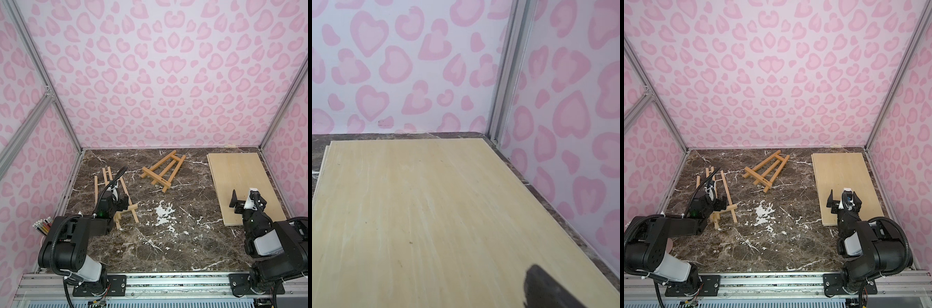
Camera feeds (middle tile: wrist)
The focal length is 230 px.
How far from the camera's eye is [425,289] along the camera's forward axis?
0.214 meters

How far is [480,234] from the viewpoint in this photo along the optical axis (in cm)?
28.7

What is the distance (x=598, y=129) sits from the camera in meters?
0.396

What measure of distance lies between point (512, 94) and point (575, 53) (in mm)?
156

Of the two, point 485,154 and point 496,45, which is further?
point 496,45

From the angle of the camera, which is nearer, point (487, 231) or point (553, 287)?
point (553, 287)

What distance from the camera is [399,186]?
0.324 meters

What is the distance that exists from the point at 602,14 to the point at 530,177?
0.279 m

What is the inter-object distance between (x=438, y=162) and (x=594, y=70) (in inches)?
10.39

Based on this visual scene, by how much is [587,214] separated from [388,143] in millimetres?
341

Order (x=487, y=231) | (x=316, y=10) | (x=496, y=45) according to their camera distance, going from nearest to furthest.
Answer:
(x=487, y=231) → (x=316, y=10) → (x=496, y=45)

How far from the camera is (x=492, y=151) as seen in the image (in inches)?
18.28

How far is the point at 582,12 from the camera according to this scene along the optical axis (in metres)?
0.406

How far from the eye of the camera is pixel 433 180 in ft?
1.160

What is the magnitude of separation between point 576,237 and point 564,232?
1.38 inches

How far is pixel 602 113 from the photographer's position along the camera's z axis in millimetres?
389

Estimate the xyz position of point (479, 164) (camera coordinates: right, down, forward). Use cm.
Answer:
(1.8, 1.6, 41.6)

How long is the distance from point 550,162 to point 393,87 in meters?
0.339

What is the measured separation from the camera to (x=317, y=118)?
1.462ft

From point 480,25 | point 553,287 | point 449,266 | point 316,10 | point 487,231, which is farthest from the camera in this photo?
point 480,25

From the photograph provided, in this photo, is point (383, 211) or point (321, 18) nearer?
point (383, 211)

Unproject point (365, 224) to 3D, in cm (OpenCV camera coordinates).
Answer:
(-11.7, 7.7, 25.4)

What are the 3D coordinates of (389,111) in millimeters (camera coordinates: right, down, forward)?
(-174, -90, 499)
